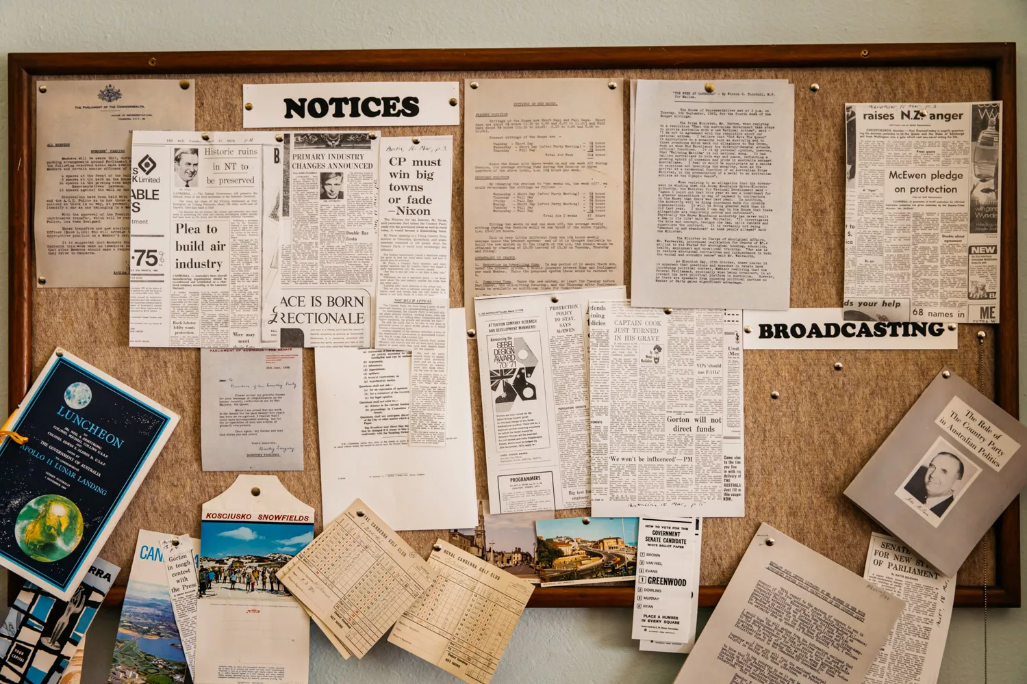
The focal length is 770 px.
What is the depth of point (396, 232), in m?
0.981
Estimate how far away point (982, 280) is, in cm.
97.8
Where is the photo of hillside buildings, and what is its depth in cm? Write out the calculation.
Position in the image: (502, 540)
Edge pixels: (450, 530), (535, 552)
Span in pixels = sqrt((535 - 450)**2 + (552 - 530)**2) = 88 px
Physical span ~ 11.4 cm
Depth = focal length * physical span / span in pixels = 770 * 11.4 / 88 = 99.8 cm
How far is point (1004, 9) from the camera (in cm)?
98.8
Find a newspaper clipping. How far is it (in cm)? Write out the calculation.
Position in the image: (415, 271)
Edge pixels: (412, 139), (421, 443)
Span in pixels = sqrt((421 - 412)**2 + (443 - 139)**2) = 304 px
Physical span ~ 39.1 cm
Depth = focal length * physical span / span in pixels = 770 * 39.1 / 304 = 99.0 cm
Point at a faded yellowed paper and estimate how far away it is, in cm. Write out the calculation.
Position in the image: (543, 185)
Edge pixels: (533, 289), (554, 78)
Span in pixels = sqrt((554 - 533)**2 + (289 - 78)**2) = 212 px
Physical span ~ 27.2 cm
Depth = focal length * physical span / span in pixels = 770 * 27.2 / 212 = 98.8 cm
